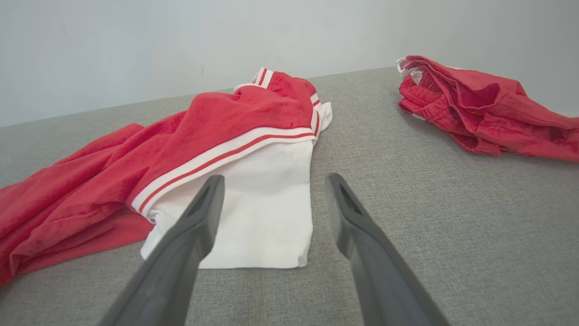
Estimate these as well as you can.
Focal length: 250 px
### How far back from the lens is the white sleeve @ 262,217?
19.5 cm

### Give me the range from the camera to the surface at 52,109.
60.3 cm

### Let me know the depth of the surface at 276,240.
18.1 cm

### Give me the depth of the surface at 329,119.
29.6 cm

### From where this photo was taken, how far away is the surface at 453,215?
18.9 cm

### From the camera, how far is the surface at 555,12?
57.2 cm

